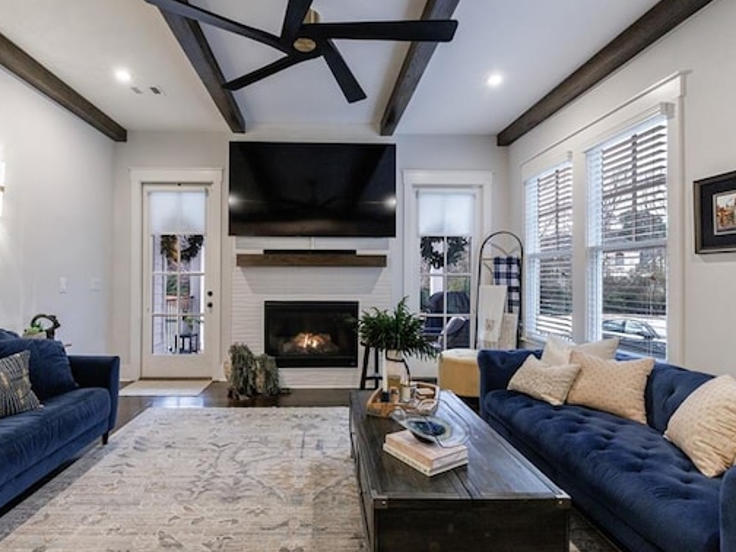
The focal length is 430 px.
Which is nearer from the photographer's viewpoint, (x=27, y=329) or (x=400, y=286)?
(x=27, y=329)

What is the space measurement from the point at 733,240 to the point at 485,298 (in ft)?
8.38

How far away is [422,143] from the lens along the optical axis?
17.1 feet

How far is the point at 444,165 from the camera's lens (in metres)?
5.23

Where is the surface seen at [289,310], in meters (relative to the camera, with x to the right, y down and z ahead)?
(-0.92, 0.40, 4.90)

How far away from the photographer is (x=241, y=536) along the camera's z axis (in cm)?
195

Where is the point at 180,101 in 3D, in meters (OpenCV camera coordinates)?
(-1.86, -1.72, 4.07)

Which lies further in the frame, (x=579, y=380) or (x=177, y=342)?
(x=177, y=342)

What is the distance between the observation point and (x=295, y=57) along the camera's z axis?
265 centimetres

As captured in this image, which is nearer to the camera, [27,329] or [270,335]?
[27,329]

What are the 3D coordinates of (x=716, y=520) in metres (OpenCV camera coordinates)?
(1.14, 0.81, 1.52)

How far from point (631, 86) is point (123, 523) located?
4207 mm

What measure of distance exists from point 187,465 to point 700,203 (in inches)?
138

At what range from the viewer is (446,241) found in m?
5.28

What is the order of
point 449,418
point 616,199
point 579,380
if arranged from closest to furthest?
point 449,418, point 579,380, point 616,199

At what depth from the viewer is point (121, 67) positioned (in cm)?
340

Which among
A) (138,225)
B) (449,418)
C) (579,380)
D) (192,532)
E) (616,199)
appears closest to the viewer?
(192,532)

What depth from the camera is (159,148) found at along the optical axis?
4854 millimetres

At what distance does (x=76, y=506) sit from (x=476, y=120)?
4.81 meters

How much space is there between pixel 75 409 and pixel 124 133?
355 cm

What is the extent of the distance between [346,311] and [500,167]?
99.8 inches

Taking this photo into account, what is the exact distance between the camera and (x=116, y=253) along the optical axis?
189 inches

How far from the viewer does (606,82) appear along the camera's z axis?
3.54 m
